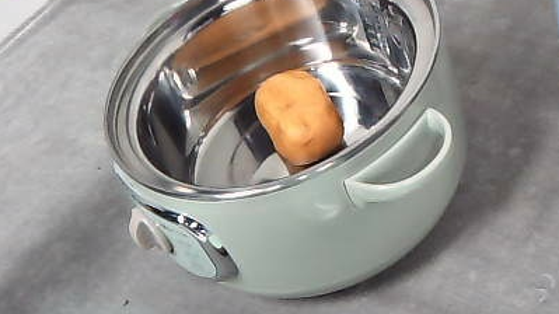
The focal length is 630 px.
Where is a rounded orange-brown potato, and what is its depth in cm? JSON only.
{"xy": [297, 114], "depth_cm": 44.7}
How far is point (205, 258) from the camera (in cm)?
40.9
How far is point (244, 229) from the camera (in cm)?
38.0
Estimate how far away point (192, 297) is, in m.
0.502
